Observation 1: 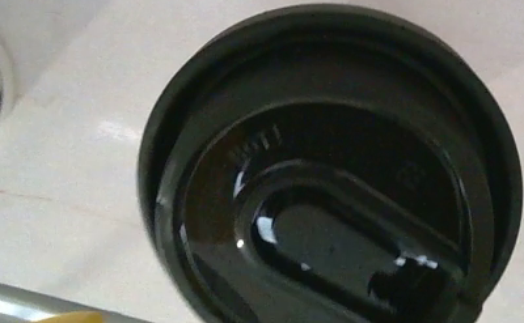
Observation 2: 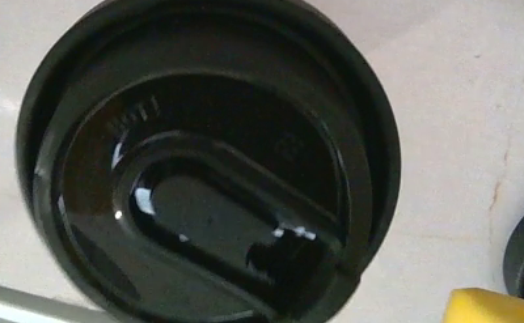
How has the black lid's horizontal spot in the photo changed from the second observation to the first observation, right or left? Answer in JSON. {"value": "right"}
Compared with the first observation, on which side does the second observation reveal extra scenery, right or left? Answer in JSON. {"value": "right"}
